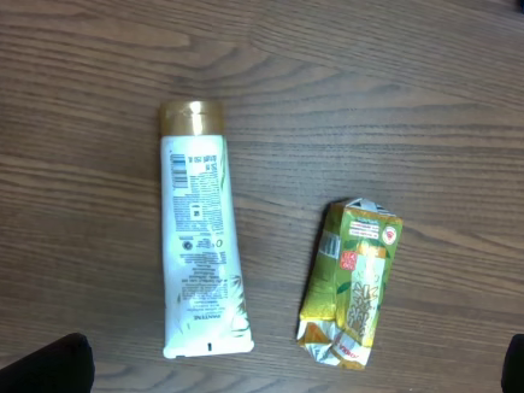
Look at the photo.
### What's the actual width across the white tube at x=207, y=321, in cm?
Roughly 5.8 centimetres.

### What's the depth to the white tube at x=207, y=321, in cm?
Roughly 32.4 centimetres.

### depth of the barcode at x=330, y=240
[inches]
Roughly 12.8 inches.

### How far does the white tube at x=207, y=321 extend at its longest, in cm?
Roughly 21.0 centimetres.

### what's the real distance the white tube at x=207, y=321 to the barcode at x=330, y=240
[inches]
Roughly 4.8 inches.

